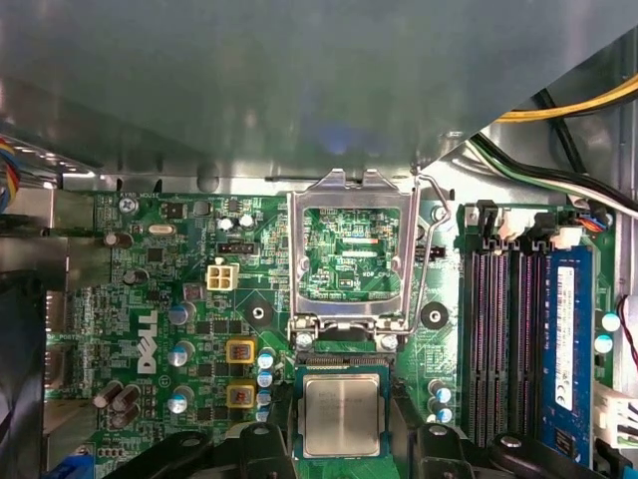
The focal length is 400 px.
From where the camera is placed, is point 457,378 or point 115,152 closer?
point 115,152

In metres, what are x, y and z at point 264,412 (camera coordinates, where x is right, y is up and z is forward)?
(-0.022, -0.068, 0.159)

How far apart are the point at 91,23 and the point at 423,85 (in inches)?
2.15

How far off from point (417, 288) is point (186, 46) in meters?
0.14

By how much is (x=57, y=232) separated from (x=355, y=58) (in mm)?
130

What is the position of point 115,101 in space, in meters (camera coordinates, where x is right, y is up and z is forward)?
(-0.044, 0.031, 0.085)

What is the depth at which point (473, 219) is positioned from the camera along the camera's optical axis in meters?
0.17

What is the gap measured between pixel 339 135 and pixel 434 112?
0.03m

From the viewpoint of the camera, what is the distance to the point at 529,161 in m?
0.18

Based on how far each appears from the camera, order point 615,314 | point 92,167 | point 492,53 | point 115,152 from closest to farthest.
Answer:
1. point 492,53
2. point 115,152
3. point 92,167
4. point 615,314

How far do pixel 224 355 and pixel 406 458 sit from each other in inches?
3.38

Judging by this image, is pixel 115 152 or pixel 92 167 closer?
pixel 115 152

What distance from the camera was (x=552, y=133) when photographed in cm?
18.3

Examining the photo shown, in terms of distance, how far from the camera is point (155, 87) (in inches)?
3.02

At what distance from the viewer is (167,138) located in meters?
0.11

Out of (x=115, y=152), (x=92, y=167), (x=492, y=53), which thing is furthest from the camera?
(x=92, y=167)

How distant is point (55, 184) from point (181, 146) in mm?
86

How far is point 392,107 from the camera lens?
3.33 inches

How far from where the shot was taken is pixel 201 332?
16.6 cm

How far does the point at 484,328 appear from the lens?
0.17 m

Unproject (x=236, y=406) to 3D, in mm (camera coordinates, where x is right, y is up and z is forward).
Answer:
(-33, -66, 159)

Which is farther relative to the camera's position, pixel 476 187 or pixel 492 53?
pixel 476 187

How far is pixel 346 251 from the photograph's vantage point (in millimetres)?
169
